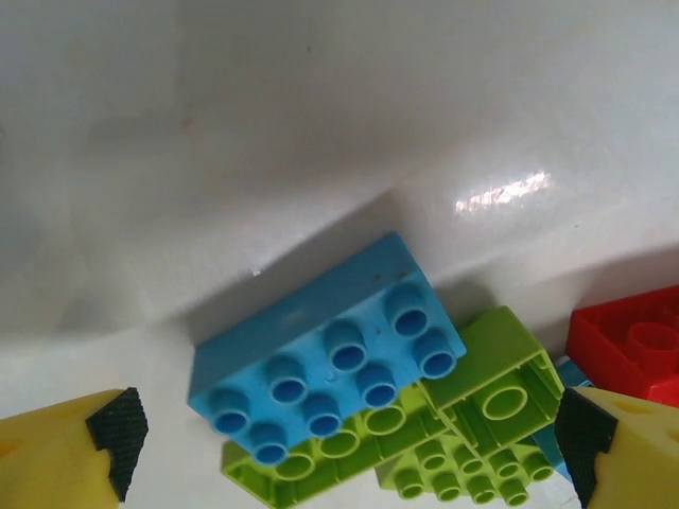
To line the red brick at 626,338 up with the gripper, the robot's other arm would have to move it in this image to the left.
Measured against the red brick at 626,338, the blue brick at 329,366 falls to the left in the image.
